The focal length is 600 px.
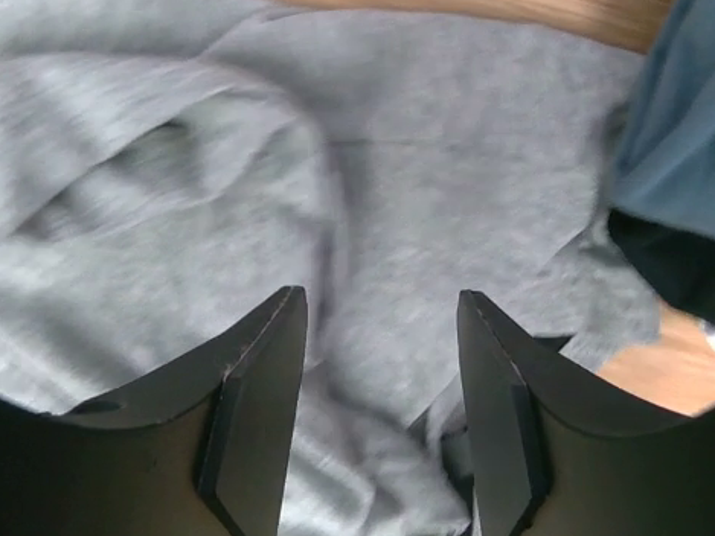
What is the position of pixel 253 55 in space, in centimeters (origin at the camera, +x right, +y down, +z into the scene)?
(-3.1, -6.4, 17.8)

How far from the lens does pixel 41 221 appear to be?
0.574ft

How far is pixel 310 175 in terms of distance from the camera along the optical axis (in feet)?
0.606

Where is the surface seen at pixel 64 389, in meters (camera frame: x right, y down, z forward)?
(-0.100, 0.041, 0.212)

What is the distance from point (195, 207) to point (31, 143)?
49 mm

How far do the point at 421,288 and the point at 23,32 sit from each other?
153 millimetres

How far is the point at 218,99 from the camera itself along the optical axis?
16.8 centimetres

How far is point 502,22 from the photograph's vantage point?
0.559ft

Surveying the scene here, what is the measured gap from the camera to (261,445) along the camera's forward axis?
0.103 metres

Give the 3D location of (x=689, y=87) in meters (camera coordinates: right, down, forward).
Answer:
(0.081, -0.044, 0.138)

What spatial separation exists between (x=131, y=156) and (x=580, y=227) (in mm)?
137

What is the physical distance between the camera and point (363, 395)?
0.731 ft

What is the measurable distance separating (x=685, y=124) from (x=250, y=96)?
4.40 inches

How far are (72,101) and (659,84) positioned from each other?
160 millimetres

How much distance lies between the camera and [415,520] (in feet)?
0.695

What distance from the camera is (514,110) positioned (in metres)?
0.166

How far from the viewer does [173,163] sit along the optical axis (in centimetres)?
18.0

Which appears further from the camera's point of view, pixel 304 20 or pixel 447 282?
pixel 447 282

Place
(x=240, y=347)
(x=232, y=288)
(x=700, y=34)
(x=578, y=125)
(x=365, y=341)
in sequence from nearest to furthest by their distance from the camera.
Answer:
(x=240, y=347)
(x=700, y=34)
(x=578, y=125)
(x=232, y=288)
(x=365, y=341)

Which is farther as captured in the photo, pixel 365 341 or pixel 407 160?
pixel 365 341

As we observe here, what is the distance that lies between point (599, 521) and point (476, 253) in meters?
0.139

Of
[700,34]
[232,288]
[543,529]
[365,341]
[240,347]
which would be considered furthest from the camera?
[365,341]
